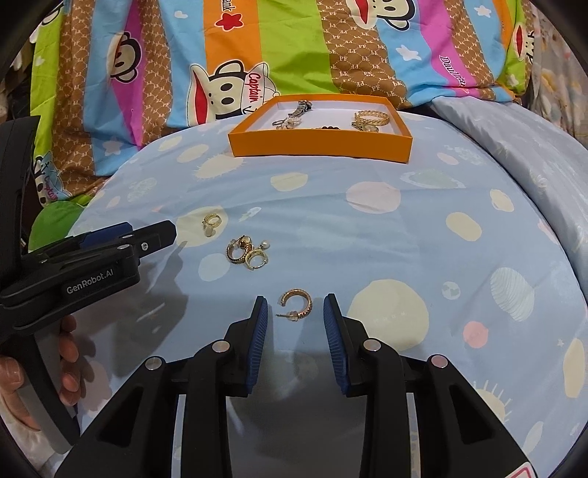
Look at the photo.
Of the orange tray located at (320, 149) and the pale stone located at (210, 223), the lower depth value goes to the pale stone.
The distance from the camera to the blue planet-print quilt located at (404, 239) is 15 cm.
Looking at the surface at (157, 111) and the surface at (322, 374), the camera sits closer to the surface at (322, 374).
